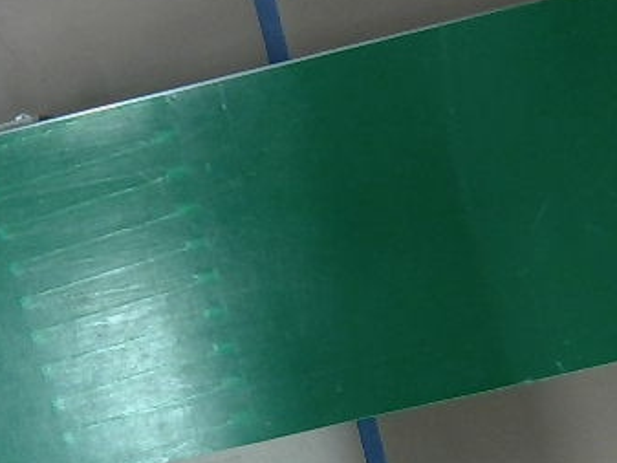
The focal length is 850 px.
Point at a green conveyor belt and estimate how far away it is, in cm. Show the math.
Position in the image: (469, 205)
Opposite edges: (334, 53), (418, 403)
Size in the image = √((418 - 334)² + (403 - 53)²) = 360 px
True size ≈ 14.7 cm
Depth = focal length · true size / size in the image = 850 · 14.7 / 360 = 34.7 cm
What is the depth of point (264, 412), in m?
0.358
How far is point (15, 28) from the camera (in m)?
0.396
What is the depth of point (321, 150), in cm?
34.0
